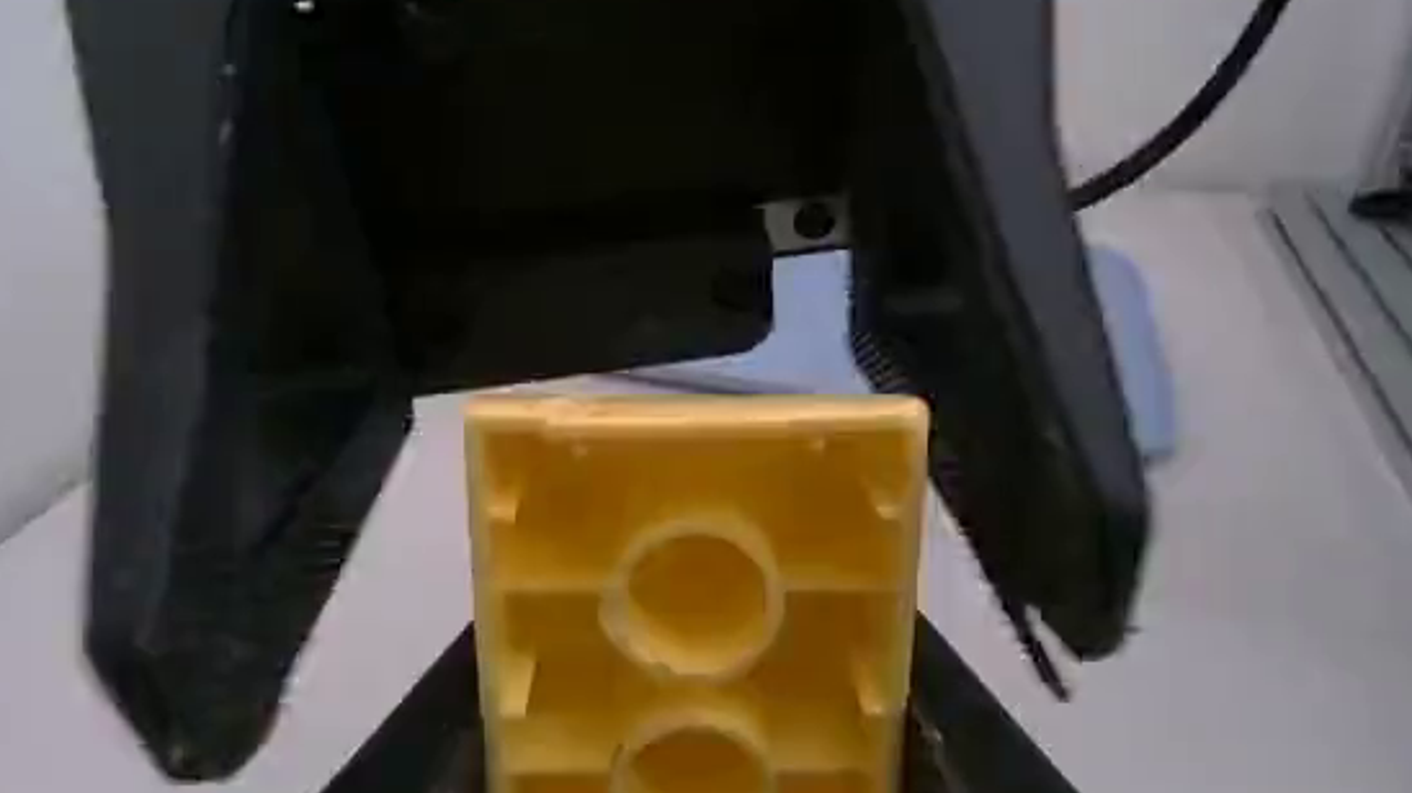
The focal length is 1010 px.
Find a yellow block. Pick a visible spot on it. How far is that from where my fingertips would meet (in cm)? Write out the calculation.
Where the fingertips would meet: pixel (697, 665), depth: about 9.5 cm
Yellow block: pixel (696, 562), depth: about 7.1 cm
Ahead = object depth - fingertip depth = 7.1 - 9.5 = -2.4 cm
Right of the fingertips: about 0.0 cm
Down from the fingertips: about -1.6 cm
Straight-line distance = sqrt(ahead^2 + right^2 + down^2) = sqrt((-2.4)^2 + 0.0^2 + (-1.6)^2) = 2.9 cm
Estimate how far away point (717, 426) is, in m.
0.070
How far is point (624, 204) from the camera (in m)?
0.135
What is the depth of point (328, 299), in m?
0.110
